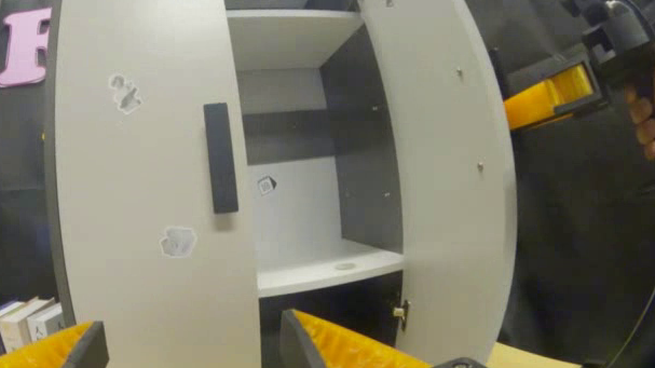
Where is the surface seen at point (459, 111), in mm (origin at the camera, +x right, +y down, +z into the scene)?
(181, -97, 425)

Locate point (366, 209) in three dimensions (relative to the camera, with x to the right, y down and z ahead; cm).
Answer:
(8.1, 5.9, 70.2)

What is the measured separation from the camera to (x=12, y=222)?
77.5 cm

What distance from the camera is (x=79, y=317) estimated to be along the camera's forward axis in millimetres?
384

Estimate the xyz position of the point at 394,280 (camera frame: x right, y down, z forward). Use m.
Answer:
(0.133, 0.193, 0.604)

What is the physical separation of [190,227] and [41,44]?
3.700 feet

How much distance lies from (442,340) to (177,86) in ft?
1.942

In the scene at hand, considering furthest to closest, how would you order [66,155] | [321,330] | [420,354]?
[420,354] > [66,155] > [321,330]

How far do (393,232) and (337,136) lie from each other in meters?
0.292

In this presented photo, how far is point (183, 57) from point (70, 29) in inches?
8.12

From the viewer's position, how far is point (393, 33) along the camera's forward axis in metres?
0.507

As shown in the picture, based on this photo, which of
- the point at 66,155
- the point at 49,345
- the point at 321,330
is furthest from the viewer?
the point at 66,155

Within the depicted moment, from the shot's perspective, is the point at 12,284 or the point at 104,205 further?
the point at 12,284

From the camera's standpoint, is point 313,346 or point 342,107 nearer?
point 313,346

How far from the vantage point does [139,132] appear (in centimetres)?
41.4

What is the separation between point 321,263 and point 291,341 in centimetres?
49.7

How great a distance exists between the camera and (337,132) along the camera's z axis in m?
0.782

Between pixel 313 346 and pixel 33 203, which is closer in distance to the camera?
pixel 313 346

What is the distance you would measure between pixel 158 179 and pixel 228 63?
0.218 metres

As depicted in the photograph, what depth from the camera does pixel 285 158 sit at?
2.553 feet

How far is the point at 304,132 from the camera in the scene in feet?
2.607

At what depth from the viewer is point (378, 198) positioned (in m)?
0.658

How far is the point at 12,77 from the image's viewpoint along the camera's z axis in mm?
782
